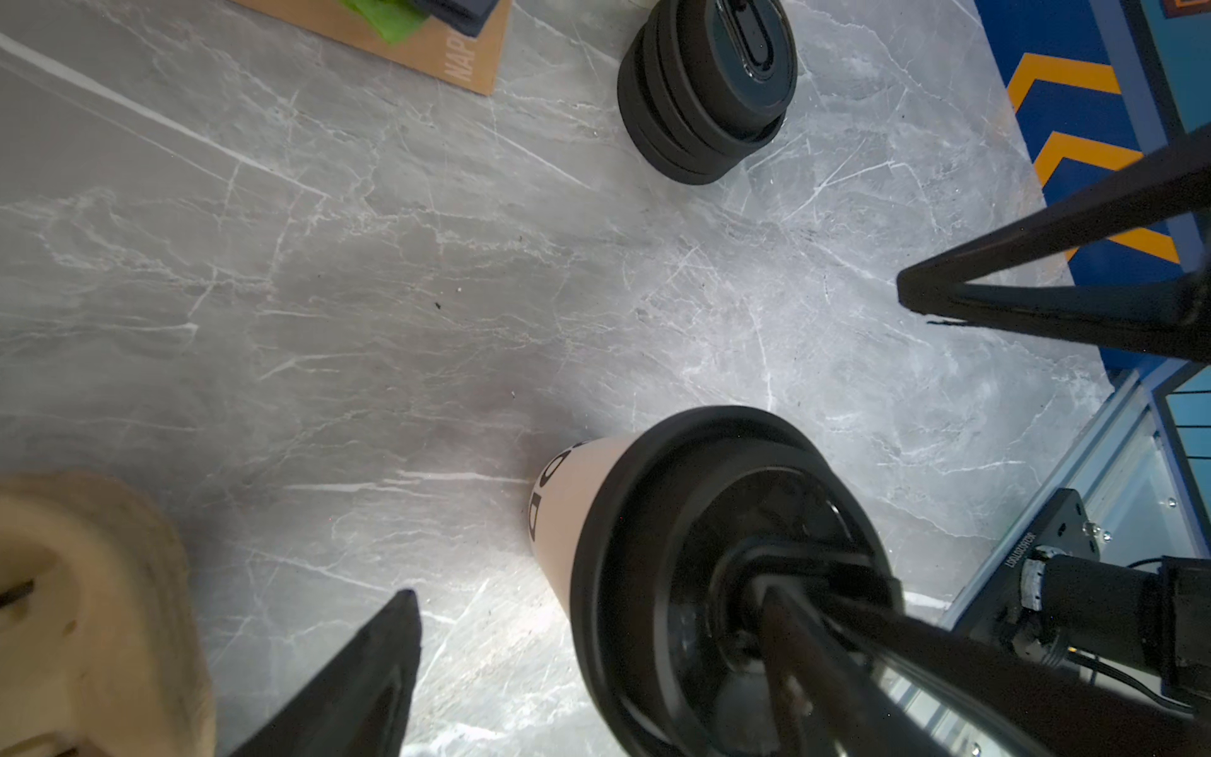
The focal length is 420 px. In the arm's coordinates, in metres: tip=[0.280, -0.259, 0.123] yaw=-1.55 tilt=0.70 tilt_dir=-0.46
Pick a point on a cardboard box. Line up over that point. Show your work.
Cardboard box: at (460, 58)
Where the gripper would land: (579, 608)
Error right in the image ≈ -0.026 m
Error up in the image ≈ 0.195 m
Image right, in the arm's axes = (cos(yaw), sin(yaw)) = (cos(-1.55), sin(-1.55)) = (0.021, -1.000)
Image up, in the arm's axes = (-sin(yaw), cos(yaw)) = (1.000, 0.021)
Move = error right × image right + error up × image up = -0.026 × (0.021, -1.000) + 0.195 × (1.000, 0.021) = (0.194, 0.030) m
New position = tip + move = (0.280, -0.259) + (0.194, 0.030) = (0.474, -0.229) m
Length of the move = √(0.194² + 0.030²) = 0.196 m
Lined up to begin with (within 0.02 m)? 0.196 ≥ 0.02, so no
